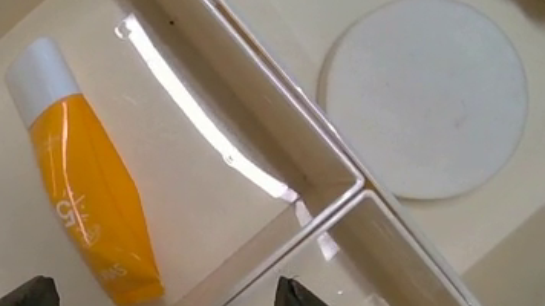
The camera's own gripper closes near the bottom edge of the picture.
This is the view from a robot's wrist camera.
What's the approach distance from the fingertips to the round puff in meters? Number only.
0.122
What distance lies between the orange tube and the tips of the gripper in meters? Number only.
0.100
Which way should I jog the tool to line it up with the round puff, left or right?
right
